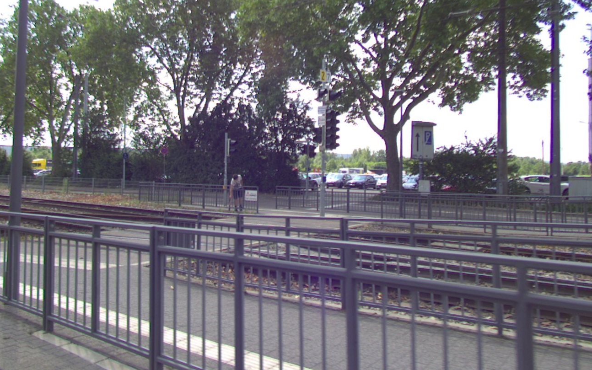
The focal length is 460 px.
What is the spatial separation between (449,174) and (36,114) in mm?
44245

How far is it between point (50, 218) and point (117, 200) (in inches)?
278

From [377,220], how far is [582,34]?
51.2ft

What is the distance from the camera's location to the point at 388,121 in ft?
87.7

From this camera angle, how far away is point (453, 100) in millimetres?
32412

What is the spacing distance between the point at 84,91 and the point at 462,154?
4648 centimetres

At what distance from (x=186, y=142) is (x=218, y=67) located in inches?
248

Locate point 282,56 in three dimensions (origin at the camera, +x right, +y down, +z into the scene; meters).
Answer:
(-0.89, -7.63, 27.59)

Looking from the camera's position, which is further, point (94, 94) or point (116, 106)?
point (94, 94)

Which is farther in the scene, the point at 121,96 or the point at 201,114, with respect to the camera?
the point at 121,96

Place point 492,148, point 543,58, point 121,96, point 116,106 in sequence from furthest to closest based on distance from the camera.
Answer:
1. point 116,106
2. point 121,96
3. point 543,58
4. point 492,148

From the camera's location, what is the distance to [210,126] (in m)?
33.0

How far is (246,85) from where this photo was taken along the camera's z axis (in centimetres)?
3916

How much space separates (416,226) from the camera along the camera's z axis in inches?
516

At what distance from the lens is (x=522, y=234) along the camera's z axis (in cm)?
1205

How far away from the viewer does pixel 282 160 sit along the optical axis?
32025 millimetres

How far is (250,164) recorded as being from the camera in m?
32.0

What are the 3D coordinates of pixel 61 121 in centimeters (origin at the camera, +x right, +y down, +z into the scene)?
(-2511, -656, 4601)

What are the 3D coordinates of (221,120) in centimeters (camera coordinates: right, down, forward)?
(-559, -465, 3328)

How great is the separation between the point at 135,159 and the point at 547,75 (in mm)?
30462

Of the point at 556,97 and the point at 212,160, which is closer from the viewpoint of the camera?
the point at 556,97

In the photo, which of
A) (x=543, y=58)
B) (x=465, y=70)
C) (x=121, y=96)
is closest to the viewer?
(x=543, y=58)

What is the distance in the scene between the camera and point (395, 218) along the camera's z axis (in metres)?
14.0
